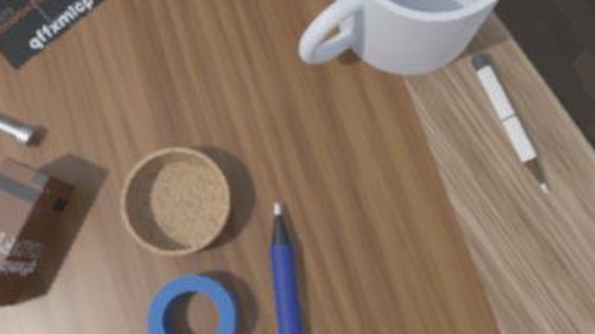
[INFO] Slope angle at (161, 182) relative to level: 0°
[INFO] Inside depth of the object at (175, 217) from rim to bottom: 2 cm
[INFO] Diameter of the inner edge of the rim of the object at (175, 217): 6 cm
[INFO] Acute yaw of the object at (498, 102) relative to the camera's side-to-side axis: 66°
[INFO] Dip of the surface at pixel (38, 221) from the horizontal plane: 90°
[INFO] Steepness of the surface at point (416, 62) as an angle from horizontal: 89°
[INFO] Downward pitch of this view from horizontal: 80°
